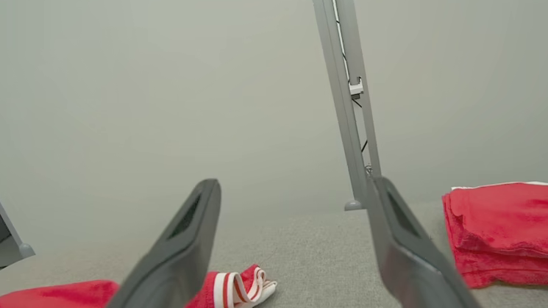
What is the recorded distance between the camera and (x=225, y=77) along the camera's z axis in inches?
29.72

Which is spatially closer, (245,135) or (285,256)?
(285,256)

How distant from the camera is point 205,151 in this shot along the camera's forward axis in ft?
2.695

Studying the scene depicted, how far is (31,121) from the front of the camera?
0.902m

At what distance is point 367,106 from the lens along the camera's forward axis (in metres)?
0.719

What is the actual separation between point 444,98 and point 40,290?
0.676 m

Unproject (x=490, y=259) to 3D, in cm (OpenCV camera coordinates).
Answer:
(17.7, 8.6, 28.6)

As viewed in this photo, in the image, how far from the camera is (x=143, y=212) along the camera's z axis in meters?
0.919

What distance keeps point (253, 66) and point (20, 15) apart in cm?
53.6

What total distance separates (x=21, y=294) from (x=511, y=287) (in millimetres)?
379

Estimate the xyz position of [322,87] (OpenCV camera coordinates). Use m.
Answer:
(0.095, -0.133, 0.717)

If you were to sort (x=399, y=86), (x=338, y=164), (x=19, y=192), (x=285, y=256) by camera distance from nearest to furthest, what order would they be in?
(x=285, y=256)
(x=399, y=86)
(x=338, y=164)
(x=19, y=192)

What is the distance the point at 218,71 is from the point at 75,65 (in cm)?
33.9

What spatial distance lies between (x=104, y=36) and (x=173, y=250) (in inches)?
32.63

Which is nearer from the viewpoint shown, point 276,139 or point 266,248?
point 266,248

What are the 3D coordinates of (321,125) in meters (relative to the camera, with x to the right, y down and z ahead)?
(0.096, -0.059, 0.742)

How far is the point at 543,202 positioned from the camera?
30.9cm

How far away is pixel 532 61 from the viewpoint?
2.030 feet

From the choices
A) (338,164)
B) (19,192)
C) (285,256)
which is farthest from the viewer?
(19,192)

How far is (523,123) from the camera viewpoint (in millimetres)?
656

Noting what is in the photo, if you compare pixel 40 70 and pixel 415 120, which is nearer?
pixel 415 120

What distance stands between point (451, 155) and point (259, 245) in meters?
0.466

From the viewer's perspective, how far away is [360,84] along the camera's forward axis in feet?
2.320
